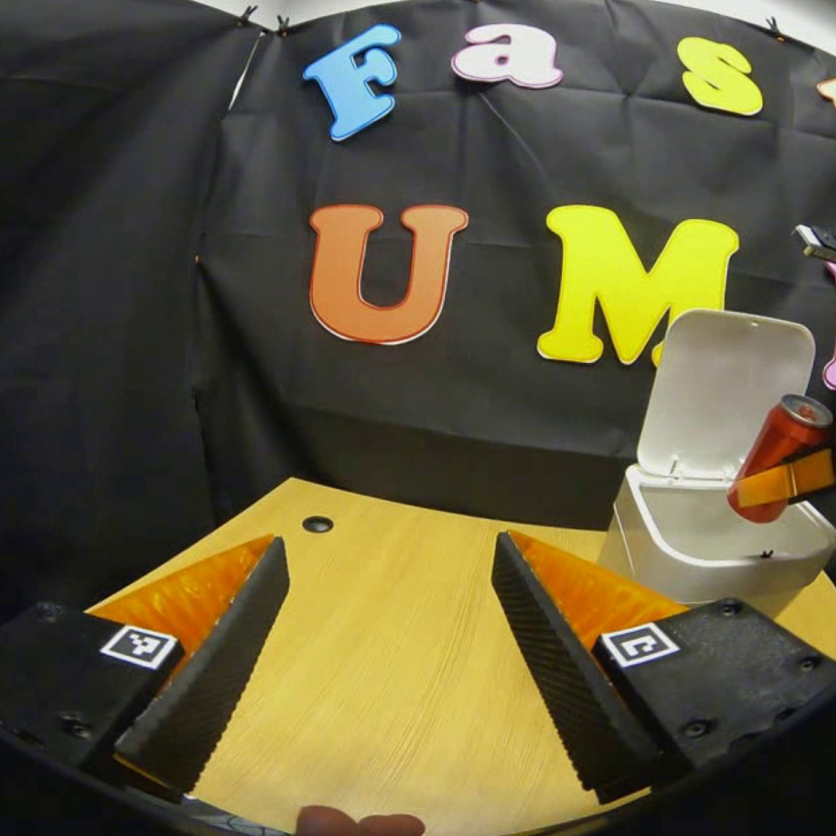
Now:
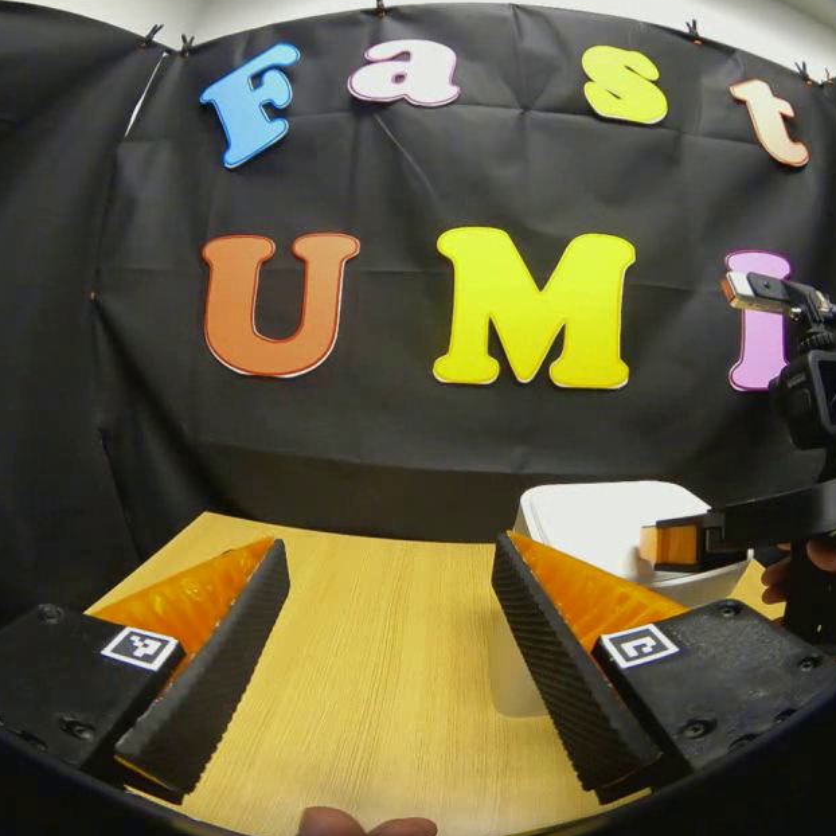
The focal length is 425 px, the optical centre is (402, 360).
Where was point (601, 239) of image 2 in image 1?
[706, 225]
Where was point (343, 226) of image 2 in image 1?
[451, 199]
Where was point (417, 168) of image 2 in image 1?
[525, 146]
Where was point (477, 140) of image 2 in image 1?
[583, 122]
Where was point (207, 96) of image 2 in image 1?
[310, 72]
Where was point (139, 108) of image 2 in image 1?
[241, 82]
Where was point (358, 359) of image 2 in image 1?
[462, 331]
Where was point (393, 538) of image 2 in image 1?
[479, 515]
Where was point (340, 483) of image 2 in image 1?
[435, 455]
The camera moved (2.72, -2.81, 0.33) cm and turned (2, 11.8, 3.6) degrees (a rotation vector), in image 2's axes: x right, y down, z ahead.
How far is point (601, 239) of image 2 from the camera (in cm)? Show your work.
Same point in image 1: (706, 225)
Lens distortion: too large to triangulate
Estimated depth ≈ 60.4 cm
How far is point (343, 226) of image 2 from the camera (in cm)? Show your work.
Same point in image 1: (451, 199)
Lens distortion: too large to triangulate
Estimated depth ≈ 66.7 cm
